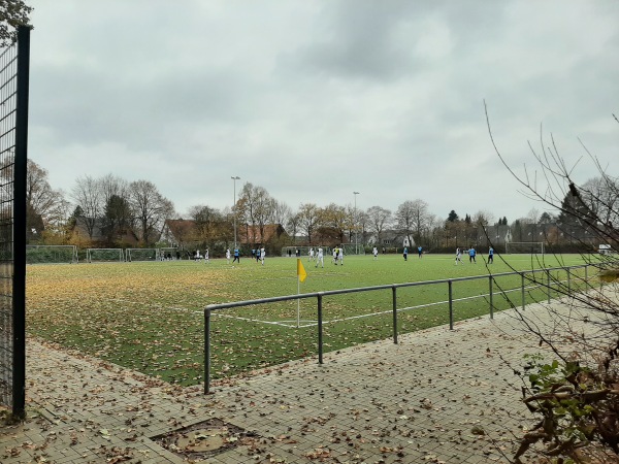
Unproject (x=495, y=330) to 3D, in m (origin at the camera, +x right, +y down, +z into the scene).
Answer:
(3.80, 2.01, 9.77)

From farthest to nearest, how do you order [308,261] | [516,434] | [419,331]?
[308,261], [419,331], [516,434]

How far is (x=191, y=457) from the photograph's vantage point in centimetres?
404

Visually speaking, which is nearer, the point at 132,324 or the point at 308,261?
the point at 132,324

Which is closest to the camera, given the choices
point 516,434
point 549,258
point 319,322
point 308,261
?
point 549,258

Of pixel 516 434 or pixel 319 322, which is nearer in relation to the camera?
pixel 516 434

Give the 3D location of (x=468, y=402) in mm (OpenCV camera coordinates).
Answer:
(1758, 1883, 5273)

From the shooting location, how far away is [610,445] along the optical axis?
200cm

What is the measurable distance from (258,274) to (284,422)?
26.5 metres

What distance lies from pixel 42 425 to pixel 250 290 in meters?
15.7

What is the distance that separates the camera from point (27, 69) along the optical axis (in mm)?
4754

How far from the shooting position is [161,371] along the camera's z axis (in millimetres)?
7062

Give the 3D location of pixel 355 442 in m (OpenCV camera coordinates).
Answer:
(0.41, 1.87, 4.23)

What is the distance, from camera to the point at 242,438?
4.38 metres

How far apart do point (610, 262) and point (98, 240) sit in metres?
71.7

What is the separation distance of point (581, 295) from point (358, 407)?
3014mm

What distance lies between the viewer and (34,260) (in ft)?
158

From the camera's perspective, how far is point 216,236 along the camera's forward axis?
71688 mm

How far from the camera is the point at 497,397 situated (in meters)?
5.44

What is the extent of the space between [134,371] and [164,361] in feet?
2.44

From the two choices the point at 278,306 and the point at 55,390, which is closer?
the point at 55,390

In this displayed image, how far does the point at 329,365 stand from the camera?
23.1ft

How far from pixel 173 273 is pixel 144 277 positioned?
13.9 feet
